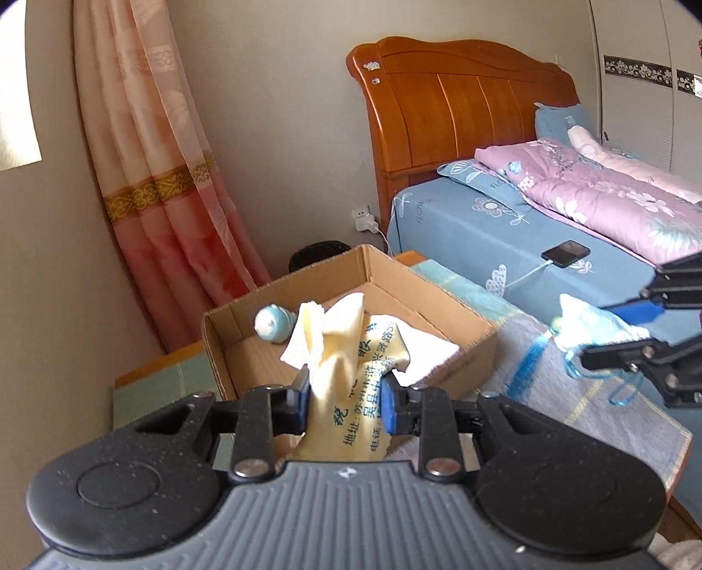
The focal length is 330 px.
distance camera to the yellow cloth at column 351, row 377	13.0cm.
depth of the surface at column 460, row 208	99.7cm.
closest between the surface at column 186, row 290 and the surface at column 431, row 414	The surface at column 431, row 414.
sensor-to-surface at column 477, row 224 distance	89.3cm.
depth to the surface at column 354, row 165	128.3cm.
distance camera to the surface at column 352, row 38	100.8cm.
